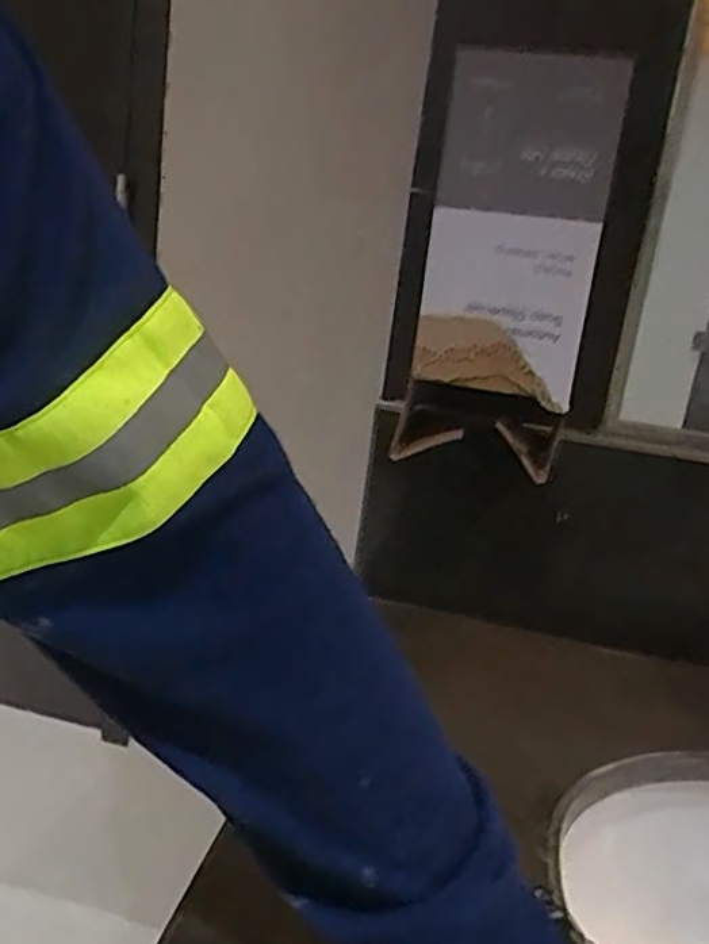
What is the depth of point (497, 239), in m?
0.527
